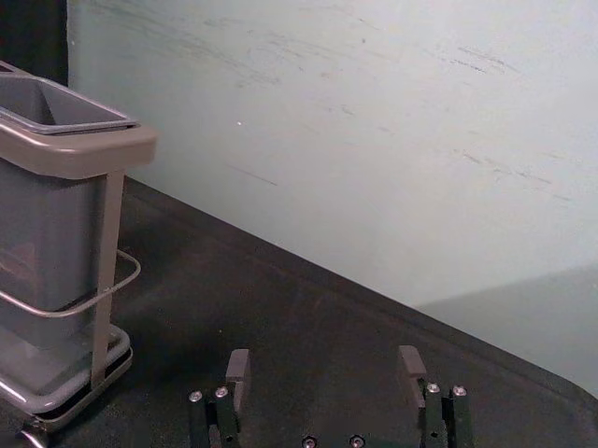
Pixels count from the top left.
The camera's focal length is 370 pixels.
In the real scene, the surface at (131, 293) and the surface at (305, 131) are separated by 49 cm, point to point.
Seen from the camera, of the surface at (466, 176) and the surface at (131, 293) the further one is the surface at (466, 176).
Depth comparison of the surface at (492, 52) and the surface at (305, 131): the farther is the surface at (305, 131).
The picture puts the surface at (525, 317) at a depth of 71 cm.
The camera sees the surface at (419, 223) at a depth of 71 cm.
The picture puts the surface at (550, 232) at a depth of 64 cm.
